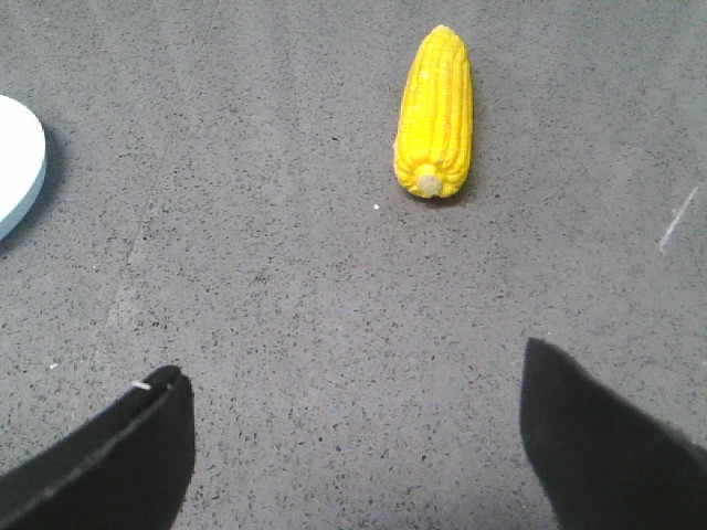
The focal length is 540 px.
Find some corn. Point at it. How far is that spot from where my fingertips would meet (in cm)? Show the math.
Where the fingertips would meet: at (363, 401), depth ≈ 11.7 cm
Corn: at (433, 142), depth ≈ 34.0 cm
Forward = object depth - fingertip depth = 34.0 - 11.7 = 22.3 cm
Right of the fingertips ≈ 4.9 cm
Down from the fingertips ≈ -10.0 cm
Straight-line distance = √(forward² + right² + down²) = √(22.3² + 4.9² + (-10.0)²) = 24.9 cm
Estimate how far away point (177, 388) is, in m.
0.10
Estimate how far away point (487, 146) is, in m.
0.40
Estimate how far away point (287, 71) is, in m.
0.46
